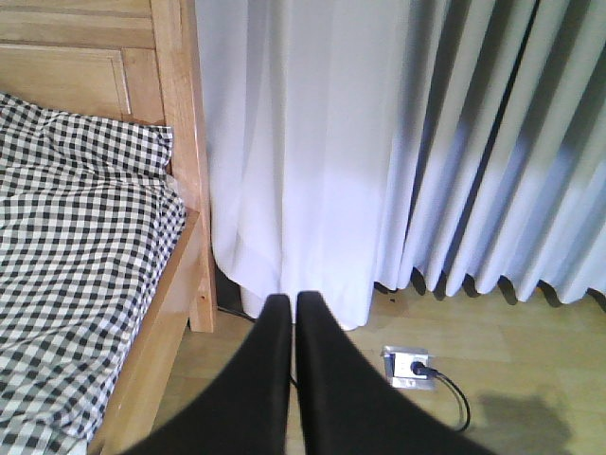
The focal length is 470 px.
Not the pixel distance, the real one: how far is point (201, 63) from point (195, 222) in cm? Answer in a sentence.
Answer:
The vector from point (201, 63) to point (195, 222) has a length of 33.1 cm.
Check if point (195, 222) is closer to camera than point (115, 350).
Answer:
no
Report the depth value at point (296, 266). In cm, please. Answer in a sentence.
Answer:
Looking through the camera, point (296, 266) is about 112.6 cm away.
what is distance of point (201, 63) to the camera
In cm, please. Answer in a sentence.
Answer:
Along the camera's viewing axis, point (201, 63) is 97.5 cm out.
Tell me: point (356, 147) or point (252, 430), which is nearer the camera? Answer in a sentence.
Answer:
In this photo, of point (356, 147) and point (252, 430), the one closer to the camera is point (252, 430).
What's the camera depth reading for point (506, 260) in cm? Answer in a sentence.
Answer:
Seen from the camera, point (506, 260) lies at a depth of 133.6 cm.
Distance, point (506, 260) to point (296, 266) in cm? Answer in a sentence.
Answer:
The estimated distance from point (296, 266) to point (506, 260) is 62.8 cm.
